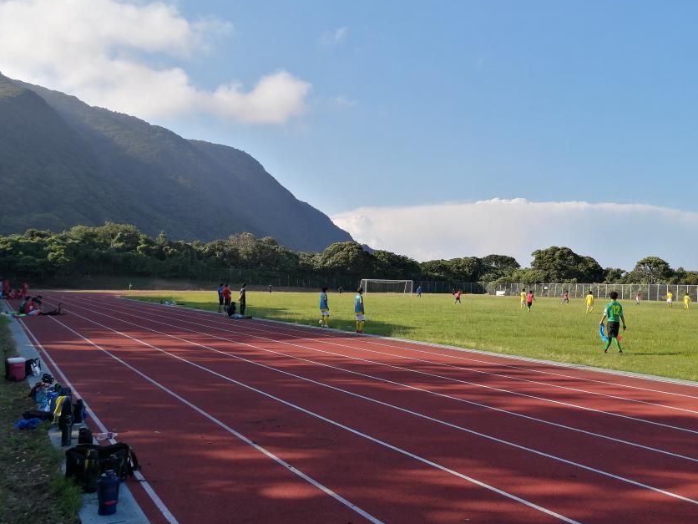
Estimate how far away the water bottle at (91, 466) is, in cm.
499.6
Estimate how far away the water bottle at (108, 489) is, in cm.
453.1
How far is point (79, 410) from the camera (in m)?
7.04
